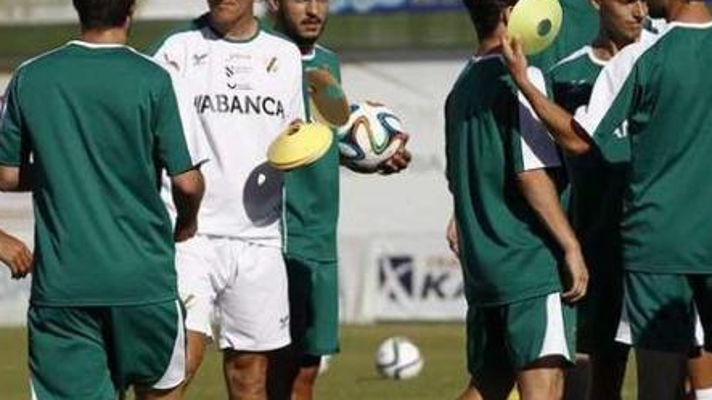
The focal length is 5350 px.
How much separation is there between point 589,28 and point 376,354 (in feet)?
59.3

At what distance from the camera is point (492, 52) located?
19.6 metres

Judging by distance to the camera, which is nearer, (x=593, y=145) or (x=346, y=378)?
(x=593, y=145)

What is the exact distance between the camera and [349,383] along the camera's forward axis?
38471 mm

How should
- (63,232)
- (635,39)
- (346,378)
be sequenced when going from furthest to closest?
(346,378), (635,39), (63,232)

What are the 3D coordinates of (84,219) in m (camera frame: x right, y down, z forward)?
(-0.87, 0.06, 17.08)

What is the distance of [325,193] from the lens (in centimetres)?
2230

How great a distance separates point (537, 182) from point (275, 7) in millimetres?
3638

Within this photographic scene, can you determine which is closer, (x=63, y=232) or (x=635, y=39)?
(x=63, y=232)

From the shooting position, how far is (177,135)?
17258 millimetres

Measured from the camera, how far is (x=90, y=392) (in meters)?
17.1

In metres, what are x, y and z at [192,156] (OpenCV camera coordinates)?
(-0.53, -0.14, 17.42)

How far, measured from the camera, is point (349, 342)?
48.3 metres

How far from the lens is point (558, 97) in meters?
21.4

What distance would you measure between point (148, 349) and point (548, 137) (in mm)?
2513

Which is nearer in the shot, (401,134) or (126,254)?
(126,254)

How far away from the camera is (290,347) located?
22.5m

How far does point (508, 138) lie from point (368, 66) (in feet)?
159

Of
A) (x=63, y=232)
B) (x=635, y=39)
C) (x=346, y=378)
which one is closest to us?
(x=63, y=232)

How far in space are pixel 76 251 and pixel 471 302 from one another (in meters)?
3.20

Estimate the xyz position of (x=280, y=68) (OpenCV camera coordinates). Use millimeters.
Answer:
(-296, -517, 21018)

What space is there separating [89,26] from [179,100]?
388 mm

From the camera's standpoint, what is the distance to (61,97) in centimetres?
1713
